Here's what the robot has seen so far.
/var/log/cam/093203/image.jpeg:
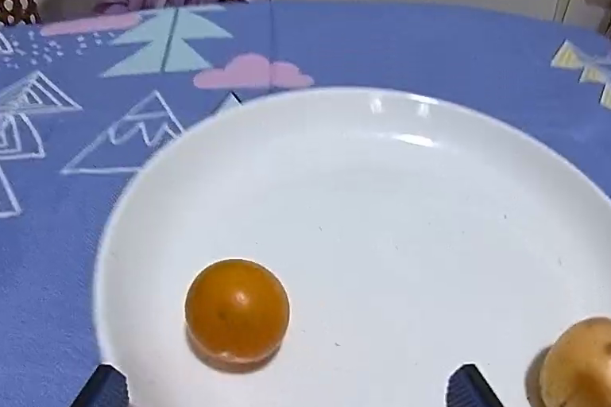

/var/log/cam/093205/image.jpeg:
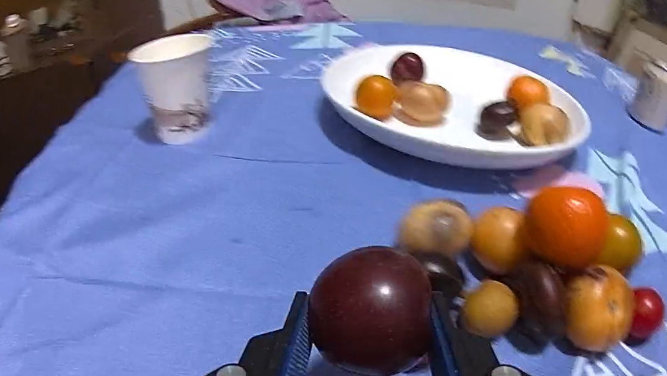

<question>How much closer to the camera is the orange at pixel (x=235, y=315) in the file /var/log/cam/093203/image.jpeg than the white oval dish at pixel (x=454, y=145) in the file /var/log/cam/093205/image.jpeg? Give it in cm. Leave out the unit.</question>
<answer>8.3</answer>
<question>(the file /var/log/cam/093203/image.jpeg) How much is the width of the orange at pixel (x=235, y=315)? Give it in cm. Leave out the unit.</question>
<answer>3.7</answer>
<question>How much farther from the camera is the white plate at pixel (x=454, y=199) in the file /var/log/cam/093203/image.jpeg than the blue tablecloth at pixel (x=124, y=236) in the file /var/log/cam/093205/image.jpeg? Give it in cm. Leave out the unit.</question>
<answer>4.6</answer>
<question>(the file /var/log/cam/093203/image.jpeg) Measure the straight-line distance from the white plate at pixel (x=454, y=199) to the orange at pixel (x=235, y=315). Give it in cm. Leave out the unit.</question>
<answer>15.4</answer>
